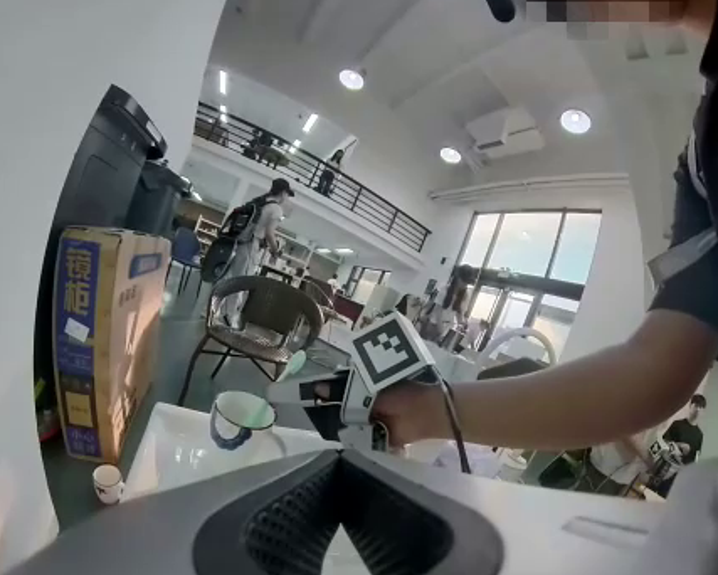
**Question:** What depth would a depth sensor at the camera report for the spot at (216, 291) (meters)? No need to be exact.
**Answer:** Somewhere near 1.1 metres.

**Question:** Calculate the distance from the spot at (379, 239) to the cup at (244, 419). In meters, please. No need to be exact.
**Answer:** 6.6 metres or so.

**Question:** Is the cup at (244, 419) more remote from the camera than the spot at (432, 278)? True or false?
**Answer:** False.

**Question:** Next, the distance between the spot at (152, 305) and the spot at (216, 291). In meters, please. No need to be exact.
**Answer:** Best guess: 0.3 metres.

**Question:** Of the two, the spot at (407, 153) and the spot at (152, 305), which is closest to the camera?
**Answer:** The spot at (152, 305).

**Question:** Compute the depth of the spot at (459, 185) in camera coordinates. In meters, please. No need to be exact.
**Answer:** The camera is 6.5 metres from the spot at (459, 185).

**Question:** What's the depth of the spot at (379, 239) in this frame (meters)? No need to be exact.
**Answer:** Estimated at 6.7 metres.

